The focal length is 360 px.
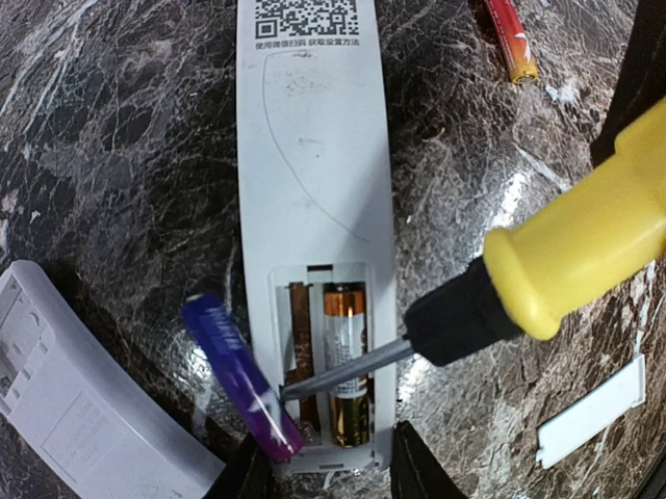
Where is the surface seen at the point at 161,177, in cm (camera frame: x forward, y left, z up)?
(10.0, 5.0, 2.3)

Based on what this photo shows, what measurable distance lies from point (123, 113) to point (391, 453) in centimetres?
13.2

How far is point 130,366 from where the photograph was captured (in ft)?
0.33

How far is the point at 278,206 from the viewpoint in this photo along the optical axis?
0.261 ft

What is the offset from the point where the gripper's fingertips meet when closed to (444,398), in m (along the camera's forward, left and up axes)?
(0.014, -0.037, 0.005)

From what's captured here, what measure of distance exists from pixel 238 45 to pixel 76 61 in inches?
3.00

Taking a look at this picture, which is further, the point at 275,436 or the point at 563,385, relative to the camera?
the point at 563,385

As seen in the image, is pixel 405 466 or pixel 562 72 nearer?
pixel 405 466

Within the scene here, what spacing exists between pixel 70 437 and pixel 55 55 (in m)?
0.14

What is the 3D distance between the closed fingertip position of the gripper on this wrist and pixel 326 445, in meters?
0.006

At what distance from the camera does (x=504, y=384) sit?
10.7 centimetres

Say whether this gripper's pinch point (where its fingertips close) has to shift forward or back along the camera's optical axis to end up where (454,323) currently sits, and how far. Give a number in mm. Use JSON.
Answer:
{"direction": "back", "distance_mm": 43}

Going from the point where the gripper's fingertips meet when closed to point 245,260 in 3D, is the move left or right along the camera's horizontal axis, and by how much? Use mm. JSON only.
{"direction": "left", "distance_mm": 21}

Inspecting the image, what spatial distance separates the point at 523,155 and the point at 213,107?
4.01 inches

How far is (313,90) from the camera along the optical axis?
77 mm

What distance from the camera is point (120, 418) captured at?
0.08 m

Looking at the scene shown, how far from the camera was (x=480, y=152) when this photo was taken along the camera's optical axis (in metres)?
0.10

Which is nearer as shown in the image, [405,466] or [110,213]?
[405,466]

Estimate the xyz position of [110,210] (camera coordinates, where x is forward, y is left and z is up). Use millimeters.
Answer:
(100, 68, 13)

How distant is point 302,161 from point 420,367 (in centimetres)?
7.2

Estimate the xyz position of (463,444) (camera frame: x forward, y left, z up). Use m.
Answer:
(0.107, -0.049, -0.069)

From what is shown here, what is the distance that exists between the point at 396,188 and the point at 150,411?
101mm

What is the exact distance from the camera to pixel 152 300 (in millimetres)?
101

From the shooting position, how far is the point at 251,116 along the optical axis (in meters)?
0.08

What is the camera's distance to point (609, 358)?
0.358 ft
